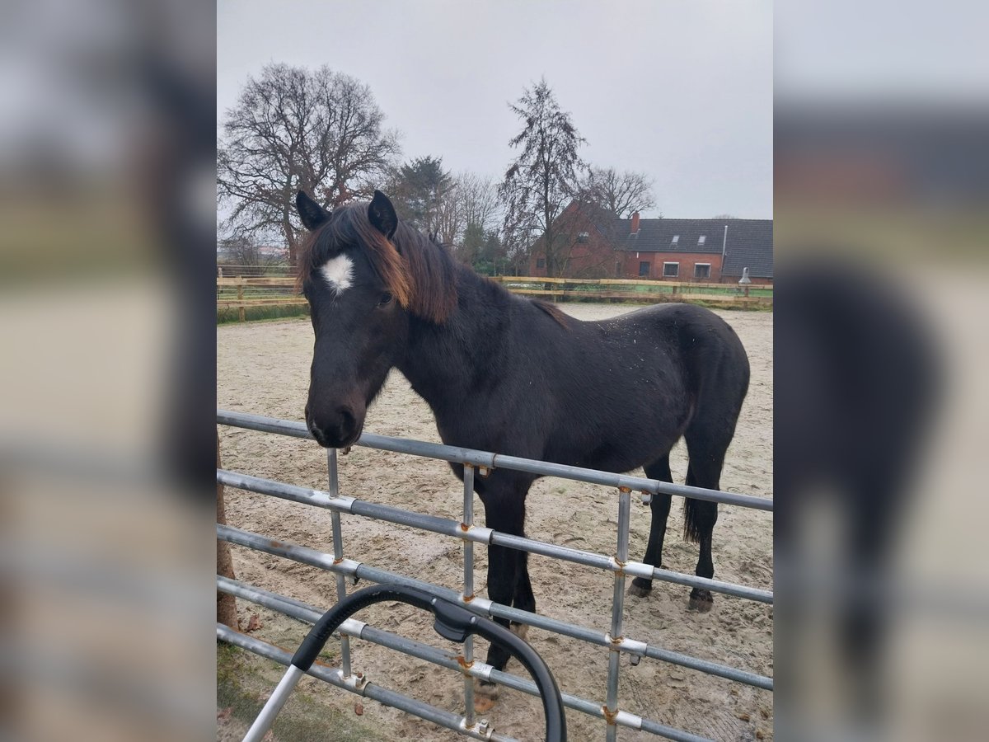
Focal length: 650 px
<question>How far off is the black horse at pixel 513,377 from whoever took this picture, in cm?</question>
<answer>Approximately 286.3 centimetres</answer>
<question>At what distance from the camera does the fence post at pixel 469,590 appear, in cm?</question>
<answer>Approximately 230.8 centimetres</answer>
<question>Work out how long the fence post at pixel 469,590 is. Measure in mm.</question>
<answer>Approximately 930 millimetres</answer>
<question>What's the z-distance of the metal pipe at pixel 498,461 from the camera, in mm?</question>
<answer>Approximately 2103 millimetres</answer>
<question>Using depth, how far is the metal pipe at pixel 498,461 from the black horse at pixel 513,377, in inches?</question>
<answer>Approximately 31.8 inches</answer>
